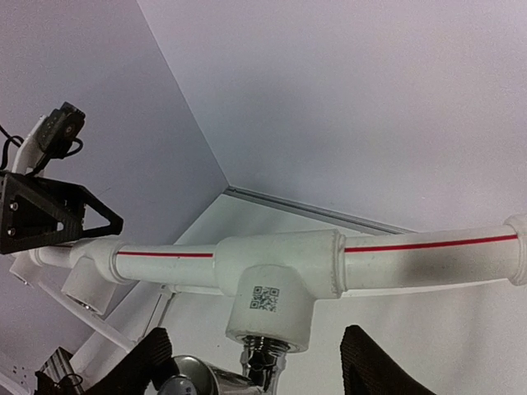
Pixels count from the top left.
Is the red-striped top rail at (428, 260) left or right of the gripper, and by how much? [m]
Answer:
0.069 meters to the right or so.
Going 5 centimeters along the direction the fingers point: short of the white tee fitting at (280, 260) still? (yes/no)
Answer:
no
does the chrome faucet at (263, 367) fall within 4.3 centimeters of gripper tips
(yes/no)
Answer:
yes
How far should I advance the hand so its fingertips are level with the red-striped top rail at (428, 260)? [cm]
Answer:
Something like 1.9 centimeters.
